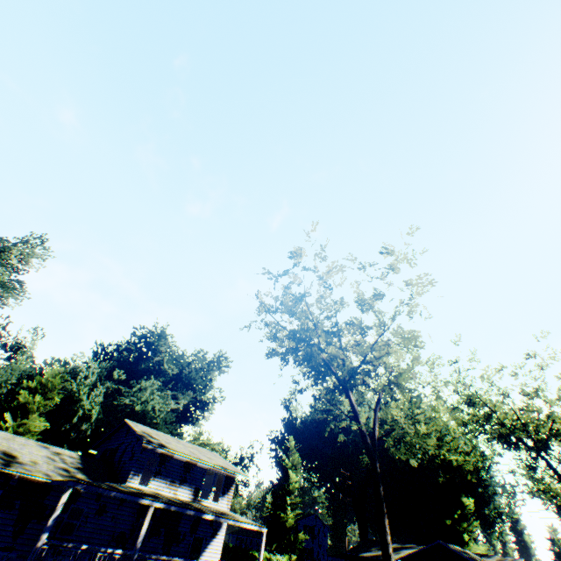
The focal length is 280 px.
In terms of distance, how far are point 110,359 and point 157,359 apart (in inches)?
324

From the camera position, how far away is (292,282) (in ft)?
70.3

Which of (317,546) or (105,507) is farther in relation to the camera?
(317,546)

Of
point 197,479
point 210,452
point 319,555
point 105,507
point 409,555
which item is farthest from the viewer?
point 319,555

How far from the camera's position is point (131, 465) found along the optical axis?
22.0 metres

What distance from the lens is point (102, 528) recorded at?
19.0 metres

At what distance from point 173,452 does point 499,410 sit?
1620 inches

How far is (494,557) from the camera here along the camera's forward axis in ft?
116

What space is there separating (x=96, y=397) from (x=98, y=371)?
11.6ft

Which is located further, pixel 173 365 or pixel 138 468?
pixel 173 365

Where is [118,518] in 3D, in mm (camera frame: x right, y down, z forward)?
(-11441, 16836, 19844)

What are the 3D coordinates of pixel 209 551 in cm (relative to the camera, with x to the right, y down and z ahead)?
(-589, 2238, 2314)

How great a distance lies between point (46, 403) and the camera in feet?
102

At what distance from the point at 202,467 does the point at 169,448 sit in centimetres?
459

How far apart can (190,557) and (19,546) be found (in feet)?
38.9

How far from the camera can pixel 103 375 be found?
129ft

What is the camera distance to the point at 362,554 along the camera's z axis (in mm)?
40281

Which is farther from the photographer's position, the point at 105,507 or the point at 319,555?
the point at 319,555

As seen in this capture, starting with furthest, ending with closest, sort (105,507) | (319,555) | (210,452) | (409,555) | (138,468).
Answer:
(319,555) → (409,555) → (210,452) → (138,468) → (105,507)

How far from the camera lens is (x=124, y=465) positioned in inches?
898

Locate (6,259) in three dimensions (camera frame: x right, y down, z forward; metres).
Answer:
(-36.41, -2.85, 37.28)

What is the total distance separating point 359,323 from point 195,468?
1954 cm

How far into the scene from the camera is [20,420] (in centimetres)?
2941
